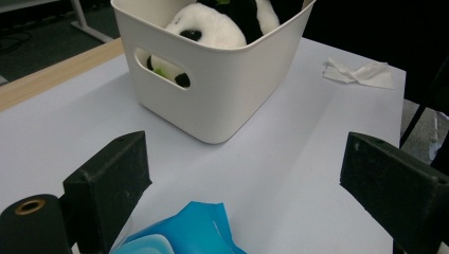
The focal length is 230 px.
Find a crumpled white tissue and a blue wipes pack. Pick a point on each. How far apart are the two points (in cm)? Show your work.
Crumpled white tissue: at (360, 74), depth ≈ 47.1 cm
Blue wipes pack: at (184, 233), depth ≈ 16.7 cm
Gap across the image ≈ 36.1 cm
Depth gap = 47.1 − 16.7 = 30.4 cm
Distance = √(gap across the image² + depth gap²) = √(36.1² + 30.4²) = 47.2 cm
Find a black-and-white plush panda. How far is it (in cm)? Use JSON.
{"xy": [222, 20], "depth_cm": 28.6}
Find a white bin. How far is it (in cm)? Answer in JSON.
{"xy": [212, 90], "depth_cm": 23.7}
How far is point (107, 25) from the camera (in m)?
2.07
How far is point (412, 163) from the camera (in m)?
0.07
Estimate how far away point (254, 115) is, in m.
0.36
